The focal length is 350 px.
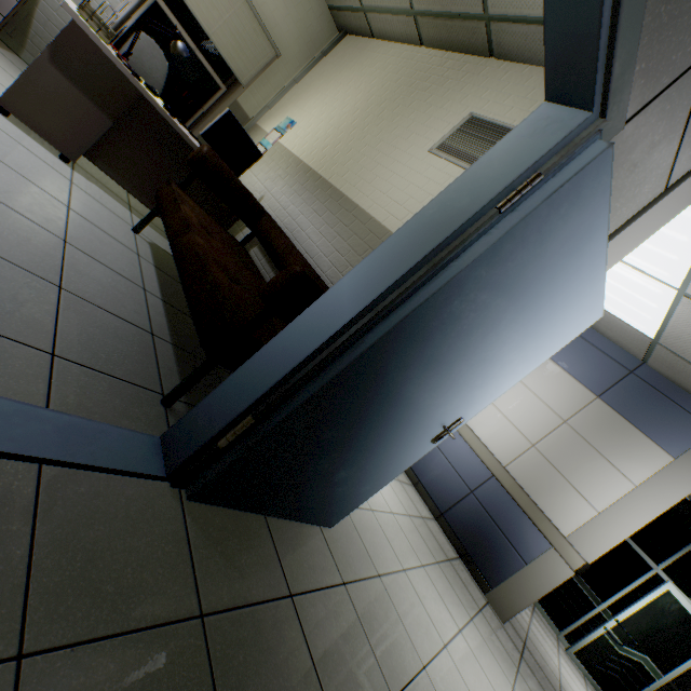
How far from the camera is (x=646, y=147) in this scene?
4.75 ft

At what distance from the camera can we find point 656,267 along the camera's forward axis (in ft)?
10.1

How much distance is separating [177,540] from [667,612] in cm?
773

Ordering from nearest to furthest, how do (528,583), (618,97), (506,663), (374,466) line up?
1. (618,97)
2. (374,466)
3. (506,663)
4. (528,583)

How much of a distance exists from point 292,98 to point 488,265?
4653 millimetres

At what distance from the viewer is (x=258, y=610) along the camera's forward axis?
1328mm

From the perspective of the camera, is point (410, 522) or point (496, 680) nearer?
point (496, 680)

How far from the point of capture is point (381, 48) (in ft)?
13.2

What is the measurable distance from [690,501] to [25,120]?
9915 millimetres

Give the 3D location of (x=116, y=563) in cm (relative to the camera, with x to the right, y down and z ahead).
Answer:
(-68, 65, 103)

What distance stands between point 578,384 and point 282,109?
5343 millimetres

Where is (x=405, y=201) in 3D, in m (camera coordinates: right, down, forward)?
(0.47, -1.13, 2.72)

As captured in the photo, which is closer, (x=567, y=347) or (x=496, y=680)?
(x=496, y=680)

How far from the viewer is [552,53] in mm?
1140

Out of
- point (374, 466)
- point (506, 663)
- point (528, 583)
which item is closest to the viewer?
point (374, 466)

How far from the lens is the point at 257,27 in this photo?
14.4 feet

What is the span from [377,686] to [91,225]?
10.4 feet

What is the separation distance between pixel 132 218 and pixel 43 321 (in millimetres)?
2083

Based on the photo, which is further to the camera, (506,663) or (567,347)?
(567,347)

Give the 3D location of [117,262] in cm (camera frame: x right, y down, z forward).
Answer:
(-153, -55, 232)

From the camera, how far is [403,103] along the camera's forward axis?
10.9 ft

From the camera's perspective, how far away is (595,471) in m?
4.06

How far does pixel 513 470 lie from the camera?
4.45 meters
